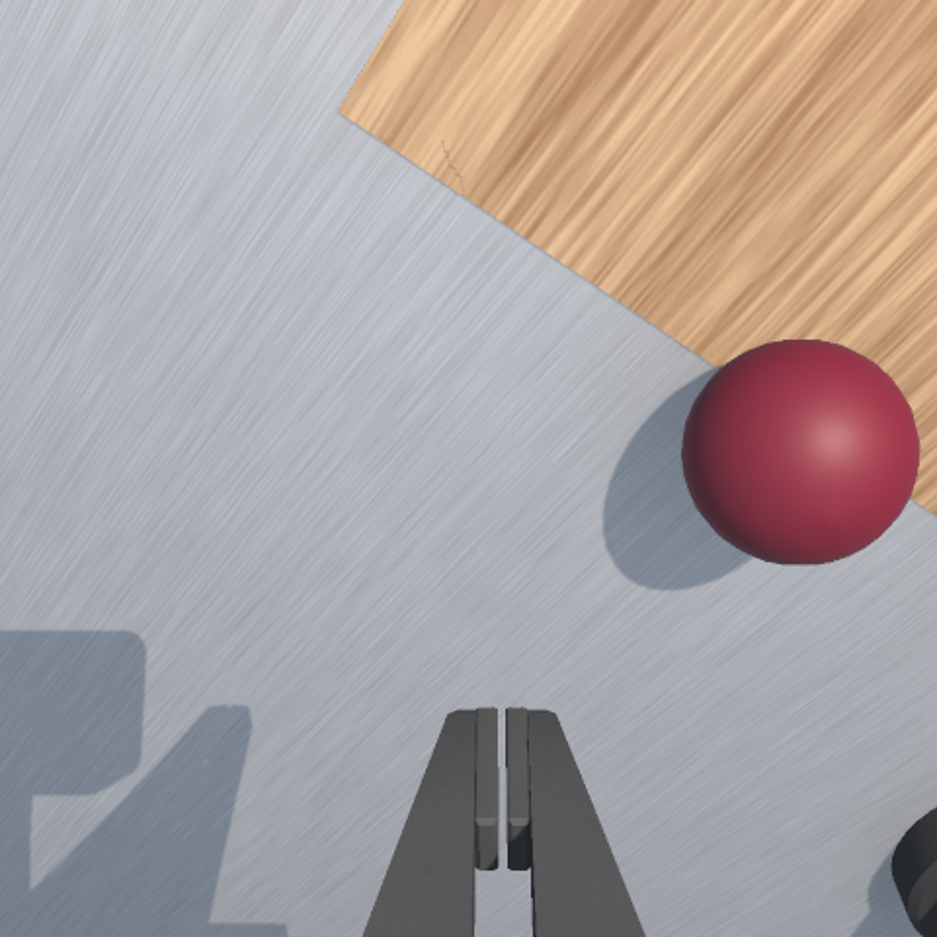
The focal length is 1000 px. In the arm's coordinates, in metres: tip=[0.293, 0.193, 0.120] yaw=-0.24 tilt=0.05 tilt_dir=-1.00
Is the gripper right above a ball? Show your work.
Ball: pixel (801, 451)
Going straight down, the gripper lands at: (474, 214)
Offset right in the picture: about 0.072 m
Offset up in the picture: about -0.038 m
Picture right, in the arm's axes = (cos(yaw), sin(yaw)) = (cos(-0.24), sin(-0.24)) = (0.971, -0.238)
Picture up, in the arm's axes = (-sin(yaw), cos(yaw)) = (0.238, 0.971)
Move = offset right * picture right + offset up * picture up = 0.072 * (0.971, -0.238) + (-0.038) * (0.238, 0.971) = (0.061, -0.054) m
Target = tip + move = (0.293, 0.193) + (0.061, -0.054) = (0.354, 0.139) m
Distance to move = sqrt(0.061^2 + (-0.054)^2) = 0.081 m
Lined up (within 0.02 m)? 0.081 >= 0.02, so no
